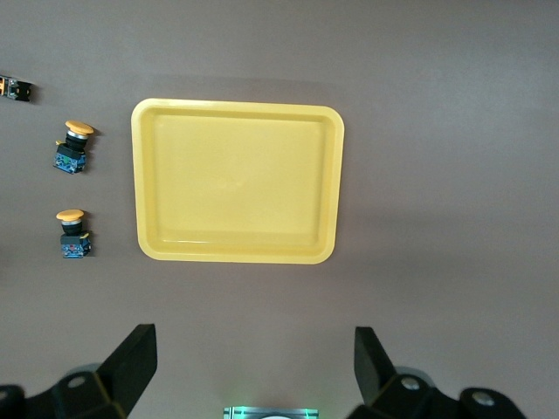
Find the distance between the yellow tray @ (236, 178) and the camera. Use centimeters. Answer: 57.2 cm.
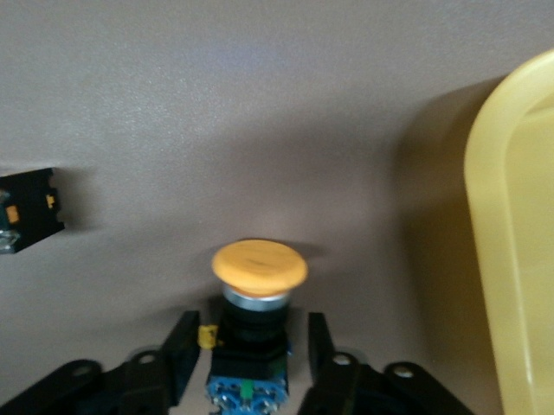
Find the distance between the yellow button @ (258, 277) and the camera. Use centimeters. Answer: 12.5 cm.
